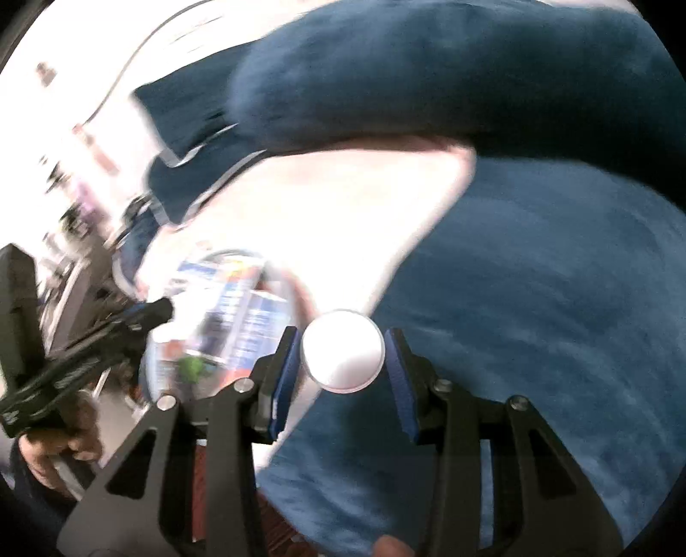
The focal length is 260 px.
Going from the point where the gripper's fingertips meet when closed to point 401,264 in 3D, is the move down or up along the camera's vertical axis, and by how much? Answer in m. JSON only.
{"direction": "up", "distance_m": 0.056}

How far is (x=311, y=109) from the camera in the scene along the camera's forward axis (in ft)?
1.362

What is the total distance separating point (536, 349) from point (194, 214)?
2.141ft

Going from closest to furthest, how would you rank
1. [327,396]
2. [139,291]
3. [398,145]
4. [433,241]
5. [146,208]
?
[327,396] < [433,241] < [398,145] < [139,291] < [146,208]

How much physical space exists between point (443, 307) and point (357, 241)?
14.3 cm

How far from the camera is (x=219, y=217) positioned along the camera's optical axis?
18.95 inches

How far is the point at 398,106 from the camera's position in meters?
0.333

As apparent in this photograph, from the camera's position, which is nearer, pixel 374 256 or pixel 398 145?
pixel 374 256

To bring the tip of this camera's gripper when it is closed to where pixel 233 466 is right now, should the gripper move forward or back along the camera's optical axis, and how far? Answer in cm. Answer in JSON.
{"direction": "back", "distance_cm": 8.1}

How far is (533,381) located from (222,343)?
28.5 cm

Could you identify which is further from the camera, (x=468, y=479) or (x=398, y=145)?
(x=398, y=145)

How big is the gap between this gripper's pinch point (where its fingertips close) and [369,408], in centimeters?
13.3

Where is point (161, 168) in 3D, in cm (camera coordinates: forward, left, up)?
(52.0, 47.8, 29.9)

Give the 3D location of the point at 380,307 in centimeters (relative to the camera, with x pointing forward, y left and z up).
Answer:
(28.1, -3.9, -2.8)

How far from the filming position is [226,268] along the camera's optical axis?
261 millimetres

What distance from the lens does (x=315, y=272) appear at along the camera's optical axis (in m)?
0.336

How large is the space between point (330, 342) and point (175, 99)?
75.8cm

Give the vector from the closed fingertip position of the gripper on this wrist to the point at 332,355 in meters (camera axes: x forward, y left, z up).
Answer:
(-0.011, 0.007, 0.002)

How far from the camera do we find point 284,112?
44.5 cm

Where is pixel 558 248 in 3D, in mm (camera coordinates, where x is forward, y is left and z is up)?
(230, -252, 39)

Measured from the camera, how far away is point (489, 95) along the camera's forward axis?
0.241 metres

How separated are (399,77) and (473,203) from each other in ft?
0.700

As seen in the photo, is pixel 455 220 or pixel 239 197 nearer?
pixel 455 220

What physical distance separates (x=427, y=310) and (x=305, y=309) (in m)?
0.143

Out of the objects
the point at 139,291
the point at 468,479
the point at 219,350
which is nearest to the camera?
the point at 468,479

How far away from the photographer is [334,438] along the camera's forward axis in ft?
0.735

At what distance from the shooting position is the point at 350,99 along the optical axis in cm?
36.2
